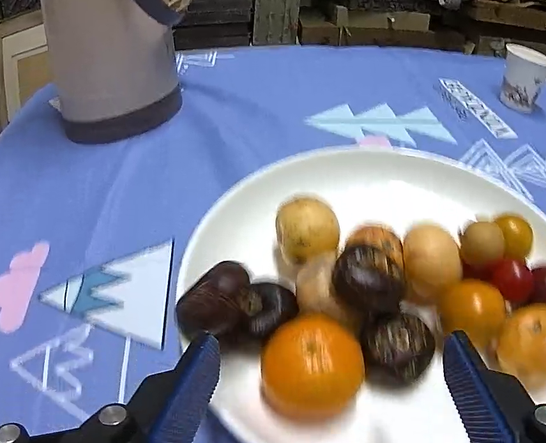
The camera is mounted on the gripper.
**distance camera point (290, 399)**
That's 15.7 cm.

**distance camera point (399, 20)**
That's 122.7 cm.

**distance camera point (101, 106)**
That's 39.0 cm.

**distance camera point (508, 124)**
That's 42.4 cm.

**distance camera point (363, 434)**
That's 16.7 cm.

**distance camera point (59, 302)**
That's 24.5 cm.

